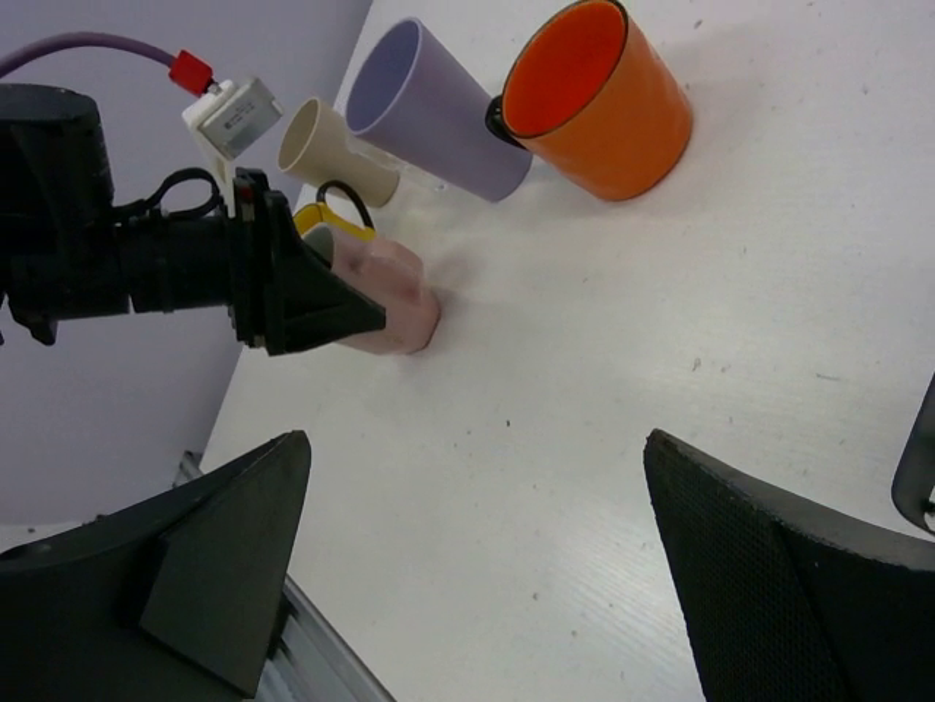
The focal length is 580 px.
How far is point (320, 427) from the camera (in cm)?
56.2
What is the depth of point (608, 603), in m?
0.30
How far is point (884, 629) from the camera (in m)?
0.06
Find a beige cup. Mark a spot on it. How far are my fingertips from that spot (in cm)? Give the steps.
Where the fingertips would meet: pixel (473, 429), depth ≈ 14.9 cm
Beige cup: pixel (319, 152), depth ≈ 52.5 cm
Ahead = object depth - fingertip depth = 52.5 - 14.9 = 37.6 cm
Right of the fingertips ≈ -14.5 cm
Down from the fingertips ≈ -20.8 cm
Straight-line distance = sqrt(ahead^2 + right^2 + down^2) = sqrt(37.6^2 + (-14.5)^2 + (-20.8)^2) = 45.4 cm
